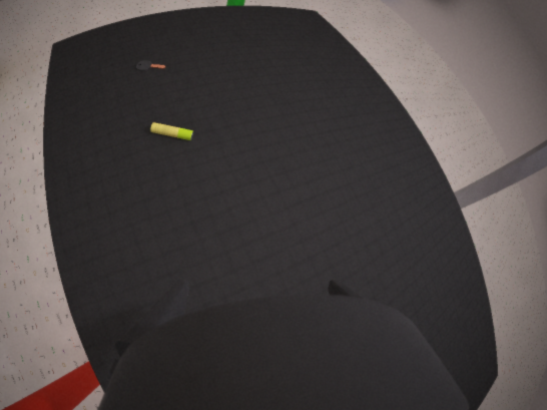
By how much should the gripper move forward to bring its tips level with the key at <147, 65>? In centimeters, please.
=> approximately 22.3 centimeters
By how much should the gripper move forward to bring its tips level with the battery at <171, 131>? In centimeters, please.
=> approximately 15.6 centimeters
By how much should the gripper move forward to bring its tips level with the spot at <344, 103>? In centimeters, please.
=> approximately 25.4 centimeters
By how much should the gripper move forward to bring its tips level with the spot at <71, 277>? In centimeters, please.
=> approximately 6.2 centimeters
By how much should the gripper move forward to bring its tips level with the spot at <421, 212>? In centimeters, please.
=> approximately 17.5 centimeters
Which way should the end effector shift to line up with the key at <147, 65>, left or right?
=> left
